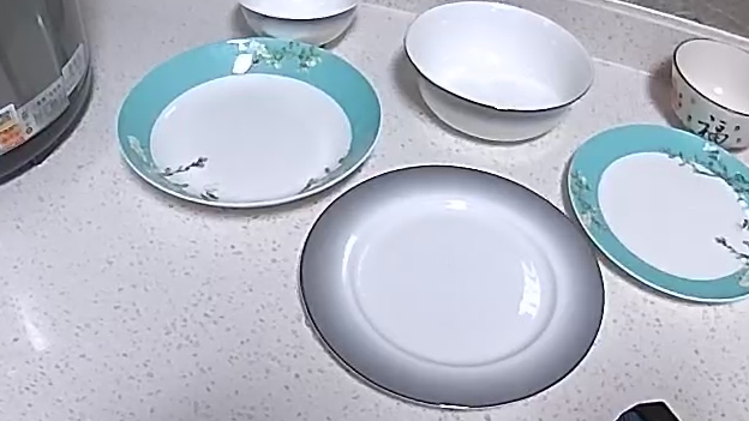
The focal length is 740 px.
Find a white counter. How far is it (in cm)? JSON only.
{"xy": [205, 414], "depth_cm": 41.9}
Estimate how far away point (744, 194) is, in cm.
53.8
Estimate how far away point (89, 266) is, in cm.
49.9
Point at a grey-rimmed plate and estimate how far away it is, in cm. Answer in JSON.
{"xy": [451, 284], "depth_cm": 48.1}
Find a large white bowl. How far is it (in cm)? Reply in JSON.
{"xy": [496, 68], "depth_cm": 66.3}
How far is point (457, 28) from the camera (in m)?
0.643
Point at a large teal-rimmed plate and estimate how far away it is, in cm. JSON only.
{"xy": [250, 122], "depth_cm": 60.1}
